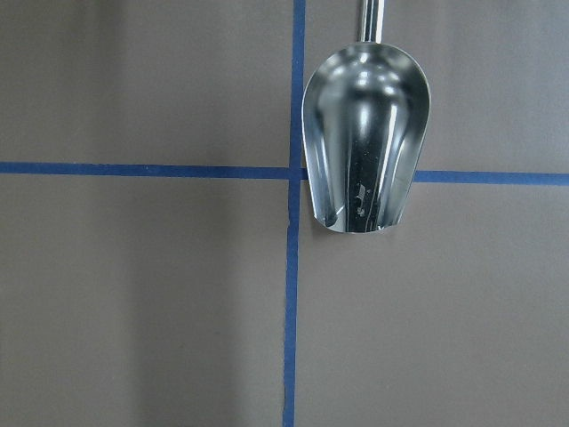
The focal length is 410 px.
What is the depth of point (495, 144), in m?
0.349
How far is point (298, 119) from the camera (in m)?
0.351
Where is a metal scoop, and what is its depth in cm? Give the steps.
Pixel: (366, 148)
Edges: (301, 116), (428, 116)
Size in the image = 428 - 301 = 127 px
Actual size: about 9.6 cm
Distance = focal length * actual size / size in the image = 410 * 9.6 / 127 = 31.0 cm
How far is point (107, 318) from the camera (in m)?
0.353
